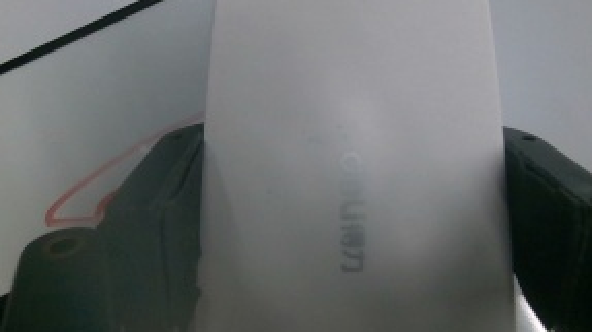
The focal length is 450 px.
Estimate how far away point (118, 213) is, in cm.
7.0
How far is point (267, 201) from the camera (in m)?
0.085
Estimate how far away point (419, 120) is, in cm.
8.6
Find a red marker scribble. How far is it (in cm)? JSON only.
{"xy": [81, 184], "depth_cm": 12.5}
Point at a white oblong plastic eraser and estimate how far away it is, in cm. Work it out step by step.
Position in the image: (355, 273)
Opposite edges: (207, 152), (502, 152)
Apparent size = 502 - 207 = 295 px
Real size: about 5.7 cm
Distance from the camera = focal length * real size / apparent size = 450 * 5.7 / 295 = 8.7 cm
